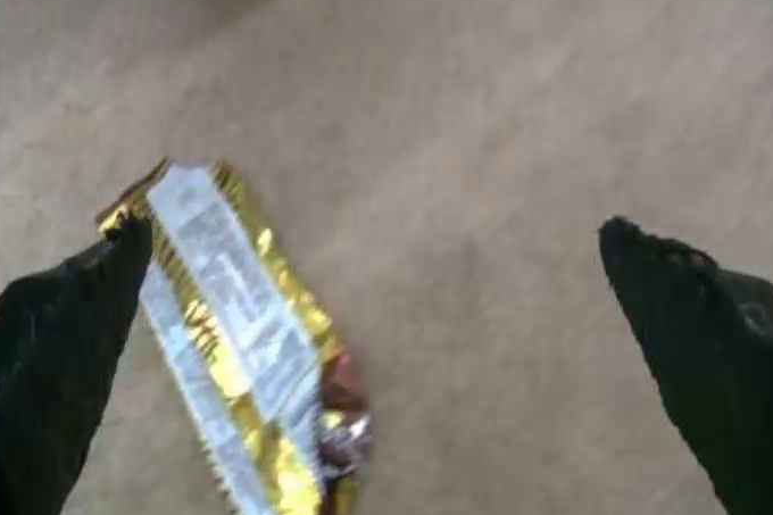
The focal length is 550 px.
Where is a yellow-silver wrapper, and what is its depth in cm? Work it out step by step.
Position in the image: (255, 355)
Edges: (182, 393), (331, 323)
Span in pixels = sqrt((331 - 182)**2 + (393 - 323)**2) = 165 px
Actual span ~ 7.4 cm
Distance from the camera = focal length * actual span / span in pixels = 550 * 7.4 / 165 = 24.7 cm
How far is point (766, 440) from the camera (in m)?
0.08
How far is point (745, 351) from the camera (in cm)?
8.3
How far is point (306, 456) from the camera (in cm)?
23.2
